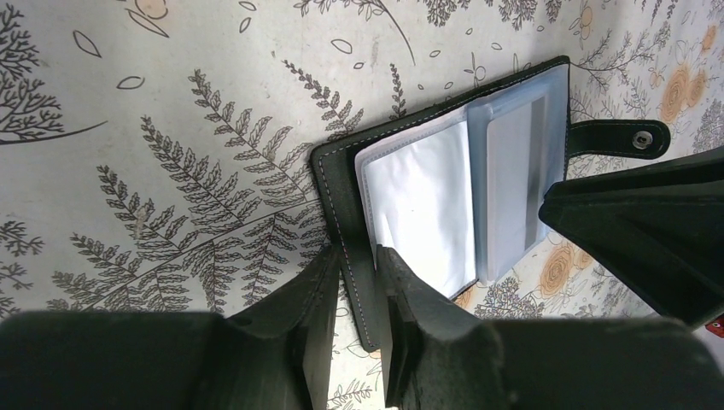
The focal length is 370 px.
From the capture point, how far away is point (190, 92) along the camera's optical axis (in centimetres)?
10.8

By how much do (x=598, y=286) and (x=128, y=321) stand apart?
0.366 meters

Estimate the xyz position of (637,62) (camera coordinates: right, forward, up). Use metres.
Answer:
(0.183, 0.243, 0.098)

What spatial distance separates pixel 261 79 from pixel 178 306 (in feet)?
0.266

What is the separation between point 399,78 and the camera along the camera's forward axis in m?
0.146

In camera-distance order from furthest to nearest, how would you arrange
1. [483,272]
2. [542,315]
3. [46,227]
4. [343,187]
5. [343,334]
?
1. [542,315]
2. [483,272]
3. [343,334]
4. [343,187]
5. [46,227]

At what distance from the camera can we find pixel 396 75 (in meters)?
0.145

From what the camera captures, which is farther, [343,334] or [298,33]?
[343,334]

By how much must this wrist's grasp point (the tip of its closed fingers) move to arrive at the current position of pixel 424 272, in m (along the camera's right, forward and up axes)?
(0.031, 0.027, -0.012)

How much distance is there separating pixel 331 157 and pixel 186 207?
5.1cm

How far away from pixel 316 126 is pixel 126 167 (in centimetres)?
6.1

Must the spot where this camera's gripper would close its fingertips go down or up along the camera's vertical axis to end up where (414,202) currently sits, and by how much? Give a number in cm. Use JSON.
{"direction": "up", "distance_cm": 2.1}

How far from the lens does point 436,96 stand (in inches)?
6.24

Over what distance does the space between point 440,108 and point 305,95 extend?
60 millimetres

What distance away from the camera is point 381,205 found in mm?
150

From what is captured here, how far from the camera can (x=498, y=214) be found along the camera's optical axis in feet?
0.596

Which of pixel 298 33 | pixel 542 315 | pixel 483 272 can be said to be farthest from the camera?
pixel 542 315

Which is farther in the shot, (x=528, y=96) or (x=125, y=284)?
(x=528, y=96)

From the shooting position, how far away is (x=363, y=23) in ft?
0.430

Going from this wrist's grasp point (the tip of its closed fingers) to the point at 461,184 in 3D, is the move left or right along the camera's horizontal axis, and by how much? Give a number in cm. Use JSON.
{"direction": "right", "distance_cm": 4.8}

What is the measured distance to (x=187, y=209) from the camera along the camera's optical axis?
0.117 m

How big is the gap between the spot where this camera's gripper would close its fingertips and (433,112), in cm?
6.7

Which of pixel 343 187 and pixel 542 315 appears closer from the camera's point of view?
pixel 343 187

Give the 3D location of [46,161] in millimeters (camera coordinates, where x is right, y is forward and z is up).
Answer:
(-83, 95, 12)

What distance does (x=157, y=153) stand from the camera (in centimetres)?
10.8

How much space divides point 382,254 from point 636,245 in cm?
12.6

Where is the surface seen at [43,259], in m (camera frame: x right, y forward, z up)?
(-0.088, 0.100, -0.014)
